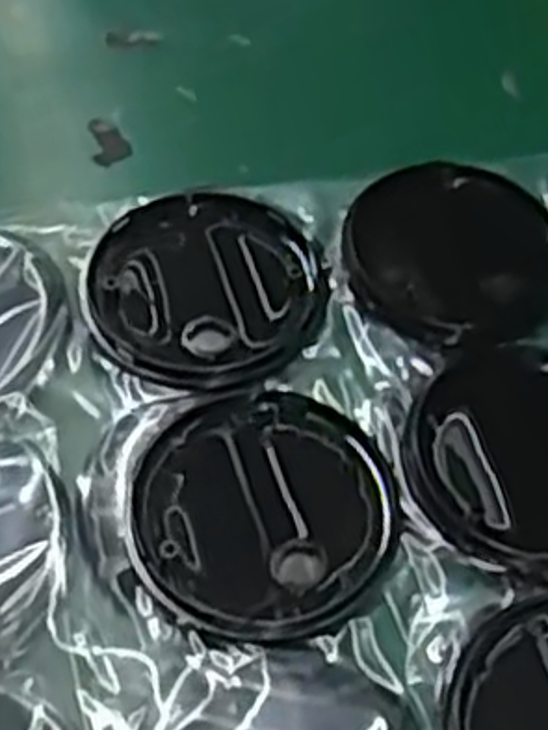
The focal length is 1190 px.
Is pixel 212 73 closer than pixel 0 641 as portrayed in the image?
No

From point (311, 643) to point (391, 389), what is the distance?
3.58 inches

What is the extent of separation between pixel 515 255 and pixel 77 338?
0.152 meters

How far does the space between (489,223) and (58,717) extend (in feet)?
0.704

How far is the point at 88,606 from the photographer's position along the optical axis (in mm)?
331

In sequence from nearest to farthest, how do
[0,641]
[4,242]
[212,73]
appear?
[0,641]
[4,242]
[212,73]

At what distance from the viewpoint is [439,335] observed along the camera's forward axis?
0.390 m

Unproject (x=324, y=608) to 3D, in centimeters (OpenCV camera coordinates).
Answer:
(1.4, 6.7, 33.1)

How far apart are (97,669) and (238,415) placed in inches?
3.38

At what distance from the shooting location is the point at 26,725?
0.314 m

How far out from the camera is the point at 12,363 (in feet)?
1.228

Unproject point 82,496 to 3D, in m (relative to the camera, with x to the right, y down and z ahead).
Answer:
(-0.054, 0.037, 0.350)

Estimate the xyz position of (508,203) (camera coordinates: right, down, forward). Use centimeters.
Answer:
(8.3, -5.8, 41.6)

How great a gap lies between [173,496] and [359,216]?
0.125 meters

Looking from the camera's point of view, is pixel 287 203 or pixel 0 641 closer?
pixel 0 641

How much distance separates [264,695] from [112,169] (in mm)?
212

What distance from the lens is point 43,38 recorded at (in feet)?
1.589

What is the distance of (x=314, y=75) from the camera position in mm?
491

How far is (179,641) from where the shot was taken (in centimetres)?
32.8

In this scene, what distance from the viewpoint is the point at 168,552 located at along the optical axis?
336 millimetres

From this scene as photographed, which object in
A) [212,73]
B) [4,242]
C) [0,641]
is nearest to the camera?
[0,641]

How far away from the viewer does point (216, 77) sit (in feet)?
1.557
